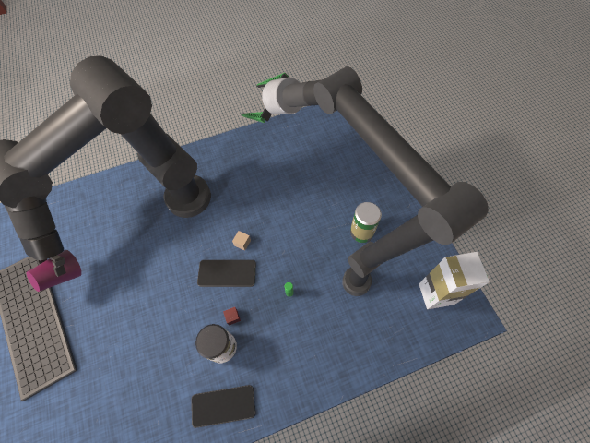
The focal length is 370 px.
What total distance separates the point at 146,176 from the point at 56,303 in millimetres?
425

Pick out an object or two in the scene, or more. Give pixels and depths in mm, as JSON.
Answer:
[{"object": "can", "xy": [365, 221], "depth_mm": 913}, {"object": "cup", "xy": [48, 273], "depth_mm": 854}, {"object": "keyboard", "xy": [33, 331], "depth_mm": 923}]

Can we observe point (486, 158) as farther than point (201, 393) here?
Yes

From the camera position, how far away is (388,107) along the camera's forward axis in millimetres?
2283

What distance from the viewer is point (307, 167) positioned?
1.134 meters

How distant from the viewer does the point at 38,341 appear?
91.2 cm

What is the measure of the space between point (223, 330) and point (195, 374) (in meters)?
0.160

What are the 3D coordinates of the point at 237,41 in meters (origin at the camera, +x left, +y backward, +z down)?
(0.404, -2.579, -1.256)

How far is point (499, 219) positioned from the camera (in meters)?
1.933

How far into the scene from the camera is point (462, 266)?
2.535 feet

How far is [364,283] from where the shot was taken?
0.927 m

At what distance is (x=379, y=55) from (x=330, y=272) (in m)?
2.008

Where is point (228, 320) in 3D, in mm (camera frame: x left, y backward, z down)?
(165, -907, 244)

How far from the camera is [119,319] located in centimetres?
94.6

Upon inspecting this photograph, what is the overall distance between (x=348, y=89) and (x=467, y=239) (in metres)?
1.558

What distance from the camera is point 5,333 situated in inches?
36.41

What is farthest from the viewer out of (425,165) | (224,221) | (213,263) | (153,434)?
(224,221)

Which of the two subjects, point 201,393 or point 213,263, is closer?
point 201,393
